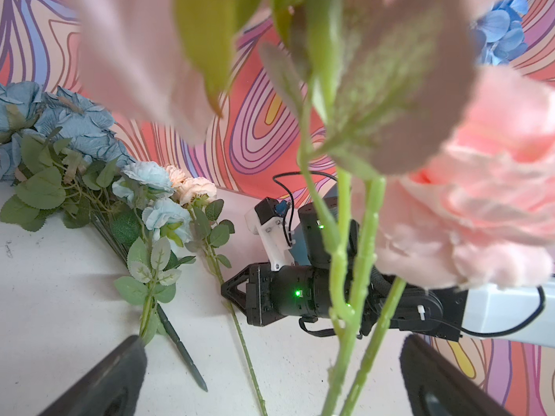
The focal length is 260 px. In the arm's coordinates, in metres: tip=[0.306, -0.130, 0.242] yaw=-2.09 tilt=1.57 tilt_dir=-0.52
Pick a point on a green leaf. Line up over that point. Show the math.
Green leaf: at (40, 191)
Where the gripper would land: below the image
Gap right in the image ≈ -0.188 m
Gap up in the image ≈ 0.204 m
Image right, in the arm's axes = (cos(yaw), sin(yaw)) = (cos(-2.09), sin(-2.09)) = (-0.496, -0.868)
Image up, in the arm's axes = (-sin(yaw), cos(yaw)) = (0.868, -0.496)
Move = gap right * image right + gap up * image up = -0.188 * (-0.496, -0.868) + 0.204 * (0.868, -0.496) = (0.270, 0.062) m
Goal = tip + move = (0.306, -0.130) + (0.270, 0.062) = (0.576, -0.068) m
Distance to move = sqrt(0.270^2 + 0.062^2) = 0.277 m
Lined up to begin with (within 0.02 m)? 0.277 >= 0.02, so no
